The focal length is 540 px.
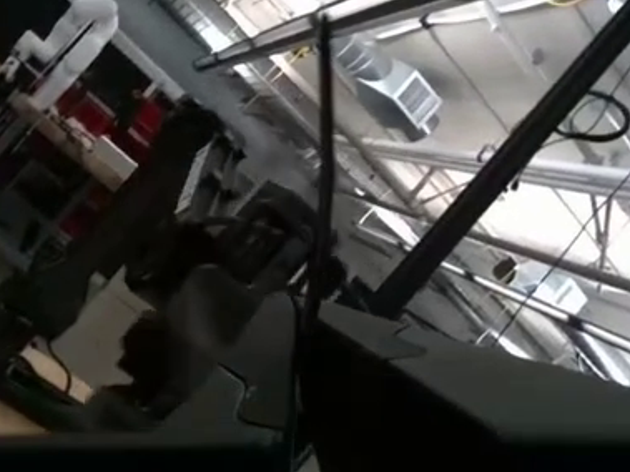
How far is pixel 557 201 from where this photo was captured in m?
3.596

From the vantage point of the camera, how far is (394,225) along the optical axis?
4.673 metres

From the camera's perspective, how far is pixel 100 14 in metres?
2.314

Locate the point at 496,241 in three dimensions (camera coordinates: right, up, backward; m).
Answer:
(1.336, -0.043, -4.224)

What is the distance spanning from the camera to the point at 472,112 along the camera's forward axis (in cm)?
352.7

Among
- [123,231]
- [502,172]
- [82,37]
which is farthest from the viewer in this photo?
[82,37]

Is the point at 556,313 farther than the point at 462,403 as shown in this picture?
Yes

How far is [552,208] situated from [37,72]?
317.2cm

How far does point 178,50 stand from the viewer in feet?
14.575

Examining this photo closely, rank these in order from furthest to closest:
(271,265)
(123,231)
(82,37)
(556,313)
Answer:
(556,313)
(82,37)
(123,231)
(271,265)

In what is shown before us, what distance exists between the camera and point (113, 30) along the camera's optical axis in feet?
7.794

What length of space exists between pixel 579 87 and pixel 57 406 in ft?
2.846

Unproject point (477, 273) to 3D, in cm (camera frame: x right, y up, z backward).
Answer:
(125.2, -29.2, -439.6)

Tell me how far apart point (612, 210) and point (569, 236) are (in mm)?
457

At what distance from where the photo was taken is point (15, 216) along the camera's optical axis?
307.9cm

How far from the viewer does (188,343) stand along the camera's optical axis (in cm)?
24.3

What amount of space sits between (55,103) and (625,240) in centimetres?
329.7

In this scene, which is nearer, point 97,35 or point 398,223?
point 97,35

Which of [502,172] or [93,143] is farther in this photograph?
[93,143]

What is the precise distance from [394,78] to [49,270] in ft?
10.242

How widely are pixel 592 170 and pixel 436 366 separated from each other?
135.98 inches

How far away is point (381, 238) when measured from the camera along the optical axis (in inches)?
184.96

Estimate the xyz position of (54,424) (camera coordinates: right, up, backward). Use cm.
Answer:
(-31.9, -23.2, -62.4)
